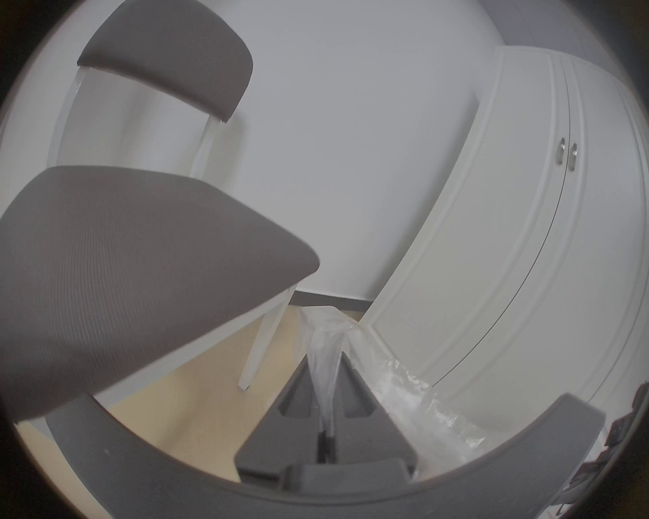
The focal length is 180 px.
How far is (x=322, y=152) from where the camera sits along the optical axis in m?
0.544

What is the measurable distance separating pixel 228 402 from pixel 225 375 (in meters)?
0.080

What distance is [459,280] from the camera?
0.462 meters

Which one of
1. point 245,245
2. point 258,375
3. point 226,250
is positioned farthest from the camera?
point 258,375

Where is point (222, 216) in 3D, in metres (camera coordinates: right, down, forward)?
(-0.127, -0.054, 0.196)

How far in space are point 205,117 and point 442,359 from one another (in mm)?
1010

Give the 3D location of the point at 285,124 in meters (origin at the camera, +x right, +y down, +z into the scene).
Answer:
(-0.122, -0.423, 0.454)

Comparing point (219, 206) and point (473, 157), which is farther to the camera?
point (473, 157)

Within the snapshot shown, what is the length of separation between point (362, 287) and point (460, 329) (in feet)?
1.945

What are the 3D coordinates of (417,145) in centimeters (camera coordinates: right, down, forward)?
(41.6, -51.3, 63.8)

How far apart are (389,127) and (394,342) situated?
83.5 centimetres

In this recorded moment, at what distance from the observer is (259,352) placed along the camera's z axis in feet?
1.159

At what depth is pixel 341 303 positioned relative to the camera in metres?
0.990

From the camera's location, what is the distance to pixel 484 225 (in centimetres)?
41.8

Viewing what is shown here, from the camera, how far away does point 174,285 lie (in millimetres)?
83

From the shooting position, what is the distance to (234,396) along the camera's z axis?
0.362 meters

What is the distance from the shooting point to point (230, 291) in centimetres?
11.2

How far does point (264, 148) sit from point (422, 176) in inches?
27.91

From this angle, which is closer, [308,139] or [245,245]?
[245,245]

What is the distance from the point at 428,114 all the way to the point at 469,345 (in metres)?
0.926

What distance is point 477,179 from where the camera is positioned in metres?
0.446

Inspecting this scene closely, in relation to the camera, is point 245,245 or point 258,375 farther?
point 258,375

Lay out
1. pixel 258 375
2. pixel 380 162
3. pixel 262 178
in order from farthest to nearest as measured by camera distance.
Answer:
pixel 380 162 > pixel 262 178 > pixel 258 375
